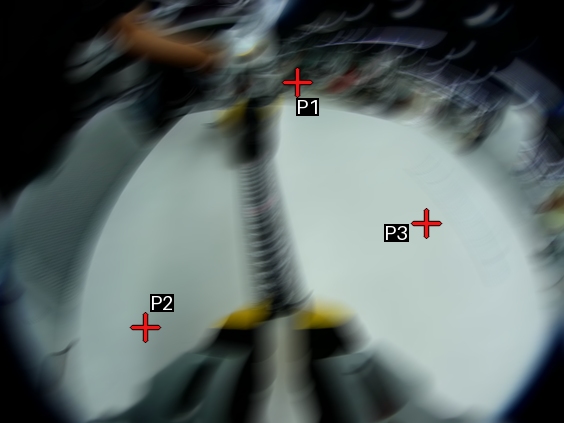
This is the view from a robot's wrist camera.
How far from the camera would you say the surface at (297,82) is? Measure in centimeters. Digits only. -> 352.3
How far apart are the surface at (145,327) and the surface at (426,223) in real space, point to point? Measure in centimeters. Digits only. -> 33.1
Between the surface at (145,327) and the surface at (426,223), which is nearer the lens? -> surface at (145,327)
